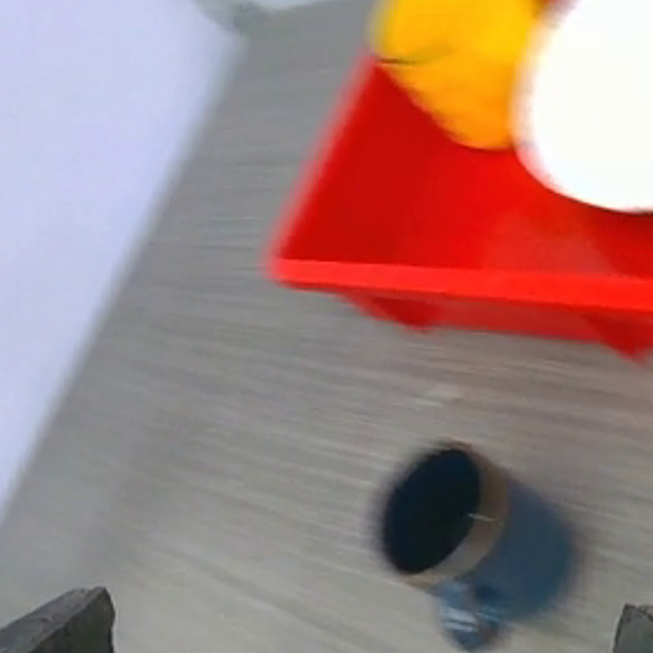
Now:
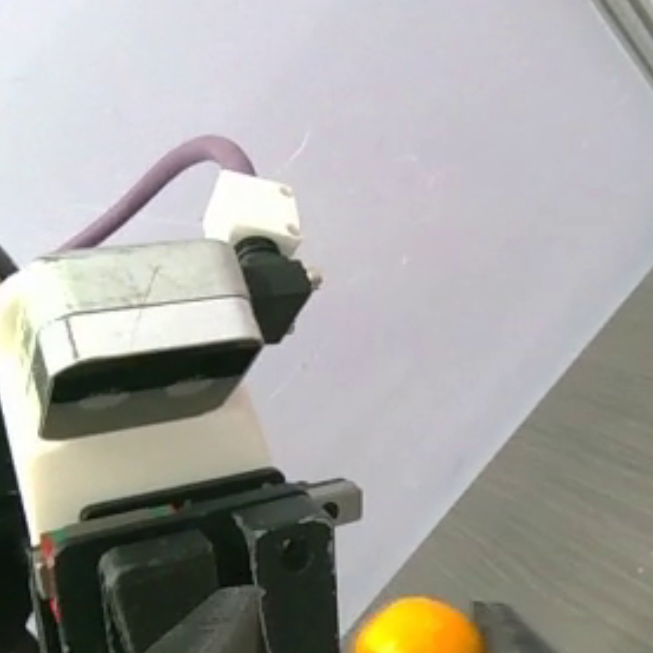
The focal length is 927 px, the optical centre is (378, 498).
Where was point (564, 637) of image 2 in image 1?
[163, 512]
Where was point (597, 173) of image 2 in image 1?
[112, 49]
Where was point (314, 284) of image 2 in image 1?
moved
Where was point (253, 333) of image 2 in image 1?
moved
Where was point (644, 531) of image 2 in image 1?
[215, 393]
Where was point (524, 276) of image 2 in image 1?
[65, 169]
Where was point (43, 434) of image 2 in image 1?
out of view
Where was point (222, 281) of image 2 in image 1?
out of view
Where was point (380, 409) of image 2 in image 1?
out of view
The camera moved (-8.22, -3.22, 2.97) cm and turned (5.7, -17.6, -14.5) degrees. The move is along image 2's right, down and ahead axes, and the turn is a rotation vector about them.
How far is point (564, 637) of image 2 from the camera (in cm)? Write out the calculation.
In image 1: (163, 512)
Lens distortion: small
With the camera's turn undone = (163, 512) rotated by (-5.7, 17.6, 14.5) degrees = (440, 585)
Parallax in x = 440 - 564 = -124 px
Pixels from centre = 440 - 378 = 62 px
Depth = (focal length * move right - pixels from centre * move ahead) / parallax = (927 * (-8.22) - 62 * 2.97) / (-124) = (-7619.94 - 184.14) / (-124) = -7804.08 / (-124) = 62.9 cm
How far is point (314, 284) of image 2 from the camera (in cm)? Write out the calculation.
In image 1: it moved, so can't triangulate
Estimated depth: about 19.5 cm
